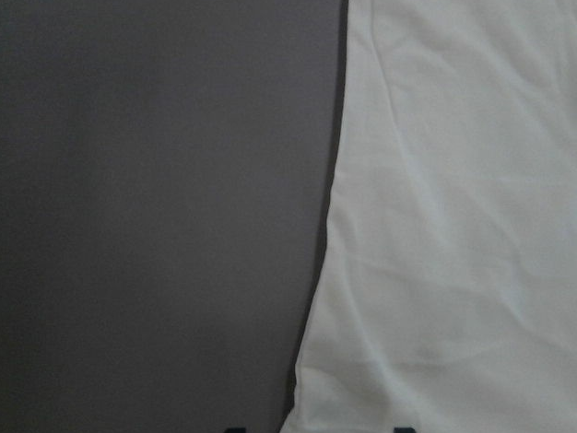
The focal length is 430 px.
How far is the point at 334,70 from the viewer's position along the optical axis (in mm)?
181

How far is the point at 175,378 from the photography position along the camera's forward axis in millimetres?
160

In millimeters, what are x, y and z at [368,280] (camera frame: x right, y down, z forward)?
(31, 25, 169)

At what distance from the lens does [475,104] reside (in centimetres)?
18.2

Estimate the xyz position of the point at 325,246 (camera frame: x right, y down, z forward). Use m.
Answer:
(0.015, 0.012, 0.171)

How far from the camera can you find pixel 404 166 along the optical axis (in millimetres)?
176

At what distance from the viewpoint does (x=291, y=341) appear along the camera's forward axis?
166 millimetres

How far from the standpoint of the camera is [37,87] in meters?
0.169

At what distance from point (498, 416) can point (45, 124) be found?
0.211 metres

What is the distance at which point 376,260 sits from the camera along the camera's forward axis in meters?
0.170

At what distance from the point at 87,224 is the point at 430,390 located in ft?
0.481

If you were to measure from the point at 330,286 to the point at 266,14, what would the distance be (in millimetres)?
117

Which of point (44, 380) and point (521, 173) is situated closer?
point (44, 380)

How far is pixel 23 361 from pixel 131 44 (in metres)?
0.129

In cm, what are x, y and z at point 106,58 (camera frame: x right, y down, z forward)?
(-7.3, -6.4, 17.3)

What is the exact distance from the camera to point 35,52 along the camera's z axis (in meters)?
0.171

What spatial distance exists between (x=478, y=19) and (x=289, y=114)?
9.4cm

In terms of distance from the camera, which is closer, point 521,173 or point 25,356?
point 25,356

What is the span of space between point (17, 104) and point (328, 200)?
12.8 cm

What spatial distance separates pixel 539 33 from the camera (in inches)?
7.42
